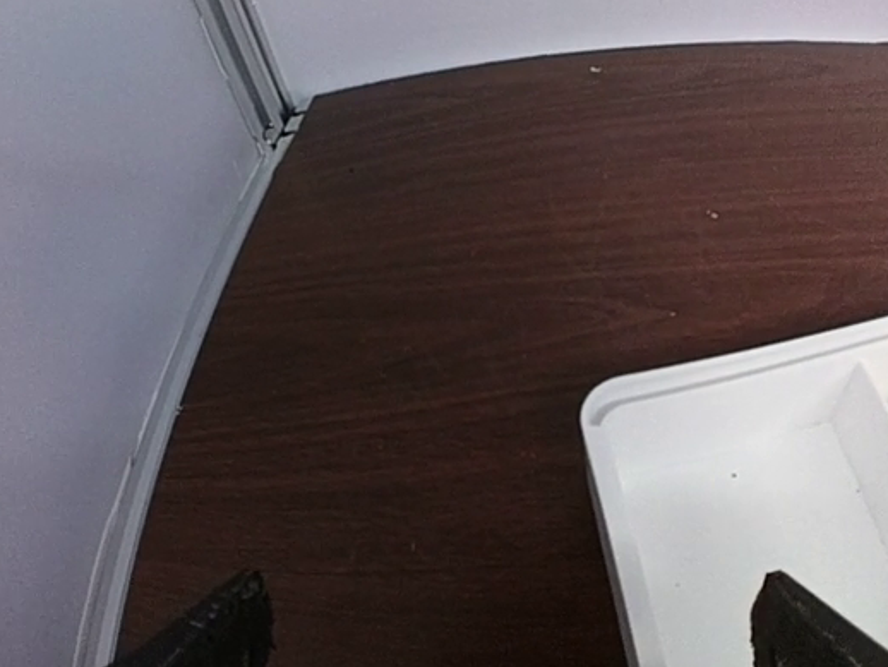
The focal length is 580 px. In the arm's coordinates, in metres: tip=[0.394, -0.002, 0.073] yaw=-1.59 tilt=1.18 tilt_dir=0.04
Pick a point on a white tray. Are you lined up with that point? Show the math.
White tray: at (741, 467)
Going straight down, the gripper lands at: (546, 661)
Offset right in the picture ≈ 0.062 m
Offset up in the picture ≈ 0.053 m
Picture right, in the arm's axes = (cos(yaw), sin(yaw)) = (cos(-1.59), sin(-1.59)) = (-0.019, -1.000)
Picture up, in the arm's axes = (-sin(yaw), cos(yaw)) = (1.000, -0.019)
Move = offset right * picture right + offset up * picture up = 0.062 * (-0.019, -1.000) + 0.053 * (1.000, -0.019) = (0.052, -0.063) m
Target = tip + move = (0.394, -0.002) + (0.052, -0.063) = (0.446, -0.065) m
Length of the move = sqrt(0.052^2 + (-0.063)^2) = 0.082 m
Lined up (within 0.02 m)? 0.082 >= 0.02, so no
